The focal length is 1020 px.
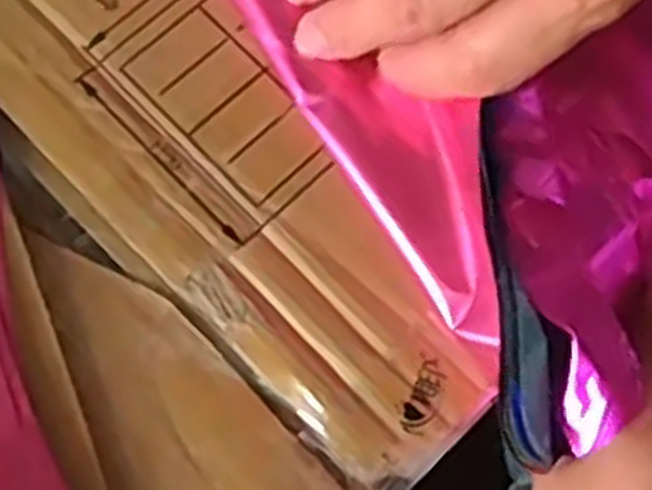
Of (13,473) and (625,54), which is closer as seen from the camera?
(13,473)

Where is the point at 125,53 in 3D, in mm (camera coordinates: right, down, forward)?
(-62, -60, 314)

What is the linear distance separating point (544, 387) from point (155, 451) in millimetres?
106

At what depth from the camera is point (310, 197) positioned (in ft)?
0.994

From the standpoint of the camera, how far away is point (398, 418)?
0.948 ft

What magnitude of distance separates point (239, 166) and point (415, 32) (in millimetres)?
74

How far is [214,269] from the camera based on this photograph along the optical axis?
0.975ft

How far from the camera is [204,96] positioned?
31.1cm

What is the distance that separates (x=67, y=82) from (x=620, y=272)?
0.179m

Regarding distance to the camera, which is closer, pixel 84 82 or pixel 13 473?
pixel 13 473

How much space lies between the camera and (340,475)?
287 millimetres

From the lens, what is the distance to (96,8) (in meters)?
0.318

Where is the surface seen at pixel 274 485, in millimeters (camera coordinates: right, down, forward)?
(-14, 66, 283)

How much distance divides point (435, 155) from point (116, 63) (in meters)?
0.103

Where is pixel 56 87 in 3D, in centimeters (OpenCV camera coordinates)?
(-8.3, -4.8, 31.0)

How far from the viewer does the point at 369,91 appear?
0.301 m

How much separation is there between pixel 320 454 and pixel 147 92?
12.0cm

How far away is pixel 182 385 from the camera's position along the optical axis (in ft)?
0.952

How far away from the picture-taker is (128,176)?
0.303m

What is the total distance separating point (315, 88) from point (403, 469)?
0.113 m
